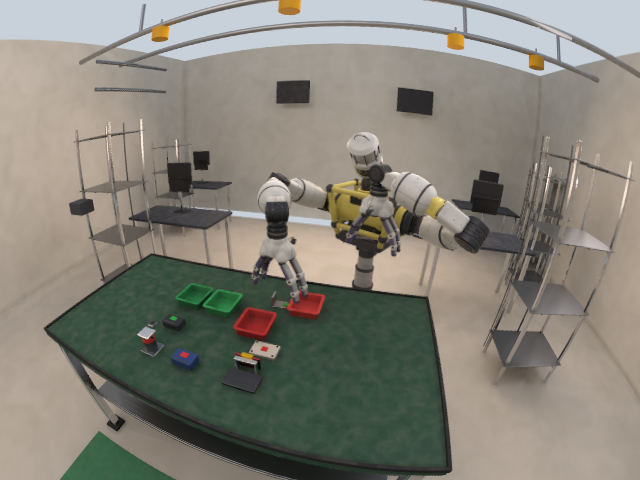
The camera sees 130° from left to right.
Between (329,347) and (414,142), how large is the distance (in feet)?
12.796

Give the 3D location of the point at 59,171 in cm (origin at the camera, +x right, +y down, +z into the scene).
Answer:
(-326.9, -85.9, 238.8)

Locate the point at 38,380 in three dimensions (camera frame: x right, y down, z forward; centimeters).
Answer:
(-216.9, 108.3, 118.5)

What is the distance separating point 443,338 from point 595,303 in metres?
1.992

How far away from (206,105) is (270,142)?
1507 millimetres

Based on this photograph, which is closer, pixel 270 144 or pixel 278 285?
pixel 278 285

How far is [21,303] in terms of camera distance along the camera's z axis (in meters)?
1.883

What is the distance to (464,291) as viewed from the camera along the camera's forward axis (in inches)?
110.46

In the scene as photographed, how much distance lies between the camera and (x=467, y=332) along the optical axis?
2173 mm

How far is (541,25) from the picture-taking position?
120.1 cm

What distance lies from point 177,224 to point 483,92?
4.606 m

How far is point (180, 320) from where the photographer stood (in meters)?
1.032

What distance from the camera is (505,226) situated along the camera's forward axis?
418.3 centimetres

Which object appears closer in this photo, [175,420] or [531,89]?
[175,420]

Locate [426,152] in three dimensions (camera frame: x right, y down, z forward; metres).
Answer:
(1.680, -1.380, 4.086)

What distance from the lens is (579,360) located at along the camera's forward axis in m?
1.616

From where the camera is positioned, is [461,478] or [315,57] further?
[315,57]

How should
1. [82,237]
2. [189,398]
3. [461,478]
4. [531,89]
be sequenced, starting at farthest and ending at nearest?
[531,89] > [82,237] > [461,478] > [189,398]

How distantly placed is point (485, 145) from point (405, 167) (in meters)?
1.410

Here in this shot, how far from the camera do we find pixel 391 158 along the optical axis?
4.249 meters

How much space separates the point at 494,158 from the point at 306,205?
3.761 metres

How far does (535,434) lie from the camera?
1128 millimetres

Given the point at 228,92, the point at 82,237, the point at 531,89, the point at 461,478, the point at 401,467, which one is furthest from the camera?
the point at 228,92
